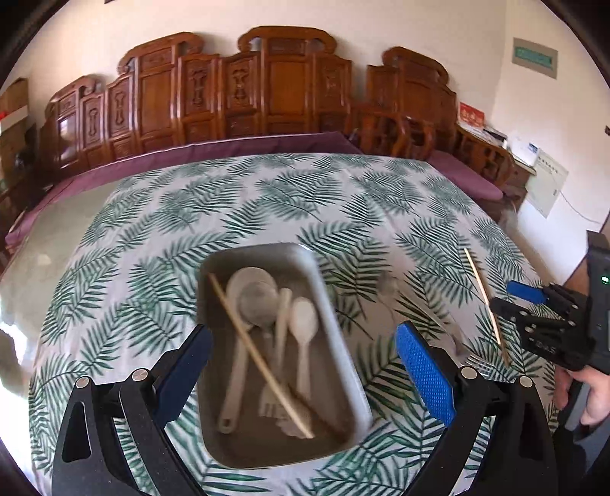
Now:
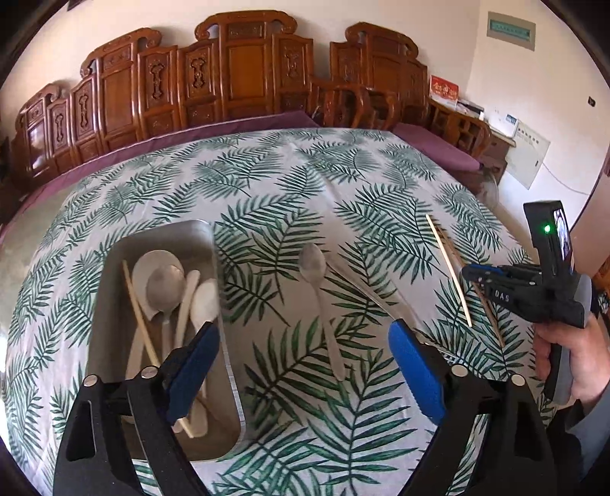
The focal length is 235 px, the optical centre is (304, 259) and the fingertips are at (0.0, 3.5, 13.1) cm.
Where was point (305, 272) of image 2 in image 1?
[381, 296]
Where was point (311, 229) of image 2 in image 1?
[380, 257]
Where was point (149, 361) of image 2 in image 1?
[260, 372]
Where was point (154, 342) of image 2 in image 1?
[261, 354]
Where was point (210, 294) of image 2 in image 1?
[309, 312]
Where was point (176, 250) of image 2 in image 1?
[268, 268]
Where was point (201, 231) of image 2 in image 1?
[297, 254]
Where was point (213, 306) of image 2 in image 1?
[314, 322]
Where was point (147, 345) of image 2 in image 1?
[256, 357]
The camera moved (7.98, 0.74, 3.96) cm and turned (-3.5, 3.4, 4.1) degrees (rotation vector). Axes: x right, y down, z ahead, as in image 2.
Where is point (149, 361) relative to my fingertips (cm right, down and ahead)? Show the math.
In image 1: (260, 372)
Lens distortion: too large to triangulate
Estimated depth: about 15.0 cm
Right of the camera: about -12.9 cm
Down from the camera: about 8.5 cm
From the fingertips = (right, down, depth) - fingertips = (-12.9, 8.5, 15.0) - (0.0, 3.5, 13.1) = (-12.9, 5.0, 1.9) cm
Would the fingertips close on that exact spot? no
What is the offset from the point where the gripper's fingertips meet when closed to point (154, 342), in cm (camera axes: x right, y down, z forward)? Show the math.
In image 1: (261, 354)
Lens distortion: too large to triangulate
Estimated depth: about 16.2 cm
Right of the camera: about -12.9 cm
Down from the camera: about 7.1 cm
From the fingertips = (right, down, depth) - fingertips = (-12.9, 7.1, 16.2) - (0.0, 3.5, 13.1) = (-12.9, 3.6, 3.1) cm
Would the fingertips close on that exact spot? no
